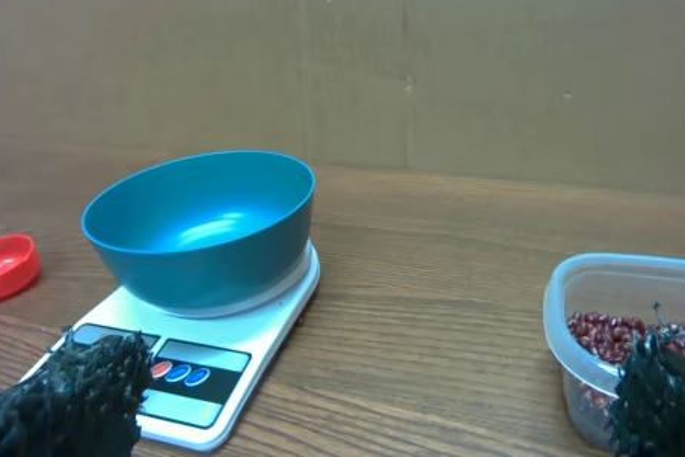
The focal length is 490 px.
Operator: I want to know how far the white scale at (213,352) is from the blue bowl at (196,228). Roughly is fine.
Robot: 137 millimeters
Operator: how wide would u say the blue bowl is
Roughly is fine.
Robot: 136 millimeters
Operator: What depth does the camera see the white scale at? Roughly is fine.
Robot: 330 millimeters
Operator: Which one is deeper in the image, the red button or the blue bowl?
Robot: The blue bowl
